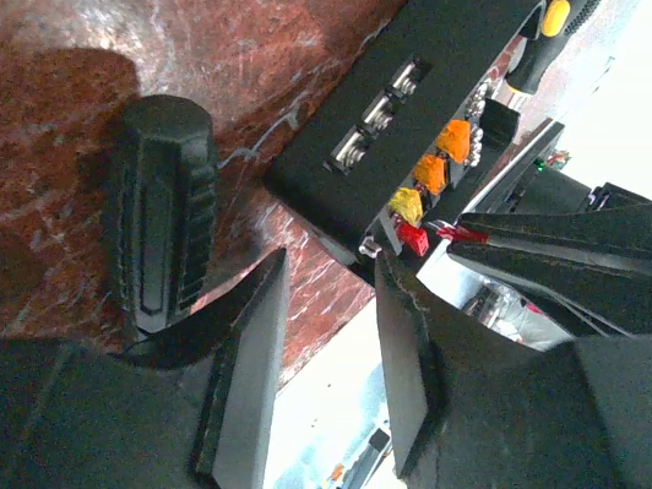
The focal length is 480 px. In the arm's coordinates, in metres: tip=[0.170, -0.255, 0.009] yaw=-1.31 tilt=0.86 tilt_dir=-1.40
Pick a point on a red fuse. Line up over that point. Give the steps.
Red fuse: at (412, 237)
Spot straight below the gripper: (283, 231)
Offset right in the picture ≈ 0.031 m
Offset up in the picture ≈ -0.009 m
Picture right, in the arm's axes = (cos(yaw), sin(yaw)) = (cos(-1.31), sin(-1.31)) = (0.258, -0.966)
Picture up, in the arm's axes = (-sin(yaw), cos(yaw)) = (0.966, 0.258)
Move = offset right · picture right + offset up · picture up = 0.031 · (0.258, -0.966) + (-0.009) · (0.966, 0.258) = (-0.001, -0.032) m
Target = tip + move = (0.170, -0.255) + (-0.001, -0.032) = (0.169, -0.287) m
Length of the move = √((-0.001)² + (-0.032)²) = 0.032 m
Lined up to begin with (within 0.02 m)? 0.032 ≥ 0.02, so no
